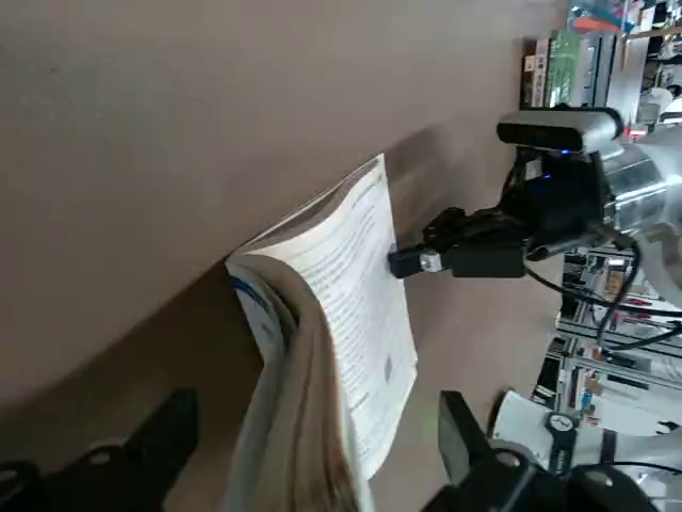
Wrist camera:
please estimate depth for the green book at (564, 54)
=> Looks like 64.2 centimetres.
